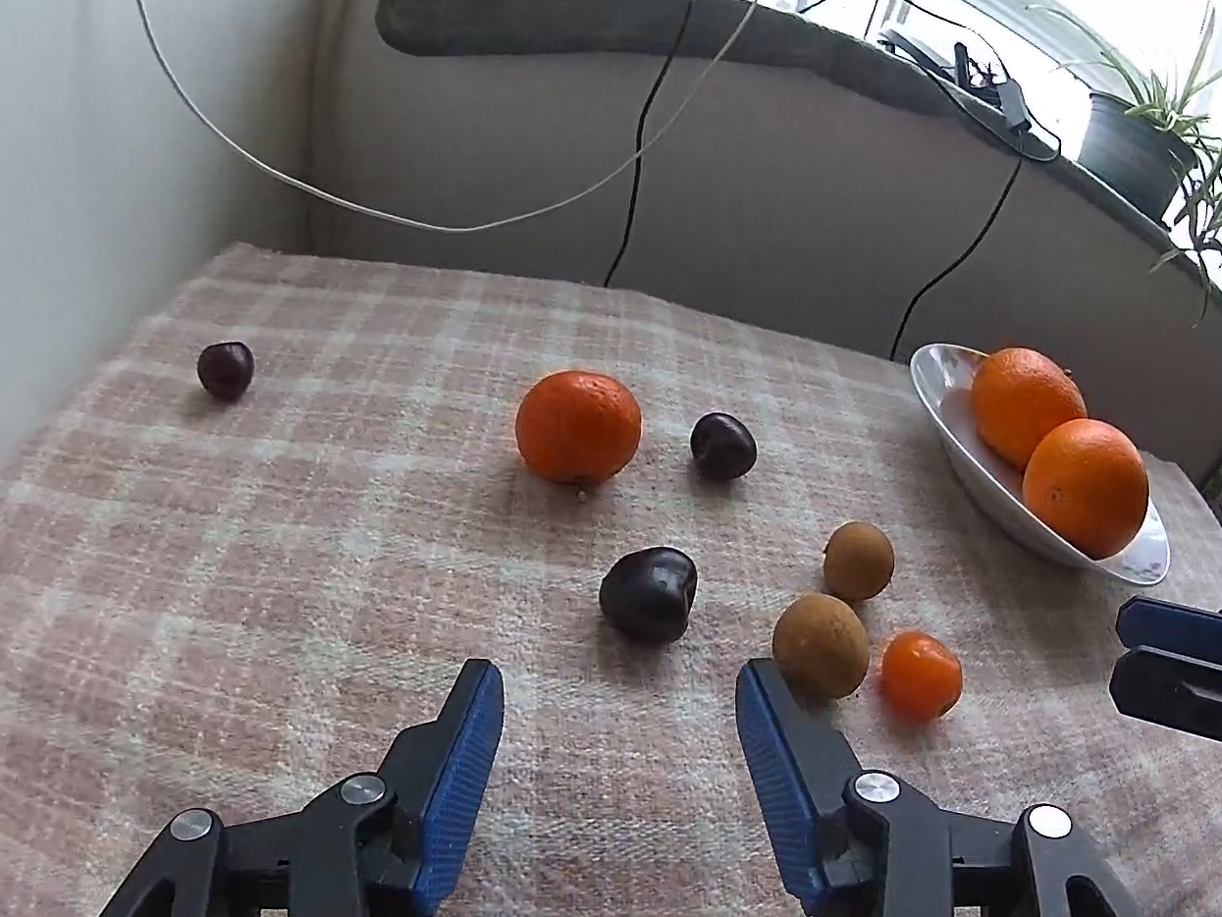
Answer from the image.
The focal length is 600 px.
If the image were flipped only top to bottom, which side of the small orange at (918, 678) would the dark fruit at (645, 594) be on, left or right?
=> left
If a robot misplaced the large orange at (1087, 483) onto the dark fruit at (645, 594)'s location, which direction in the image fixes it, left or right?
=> right
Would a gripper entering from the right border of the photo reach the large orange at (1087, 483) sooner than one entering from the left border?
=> yes
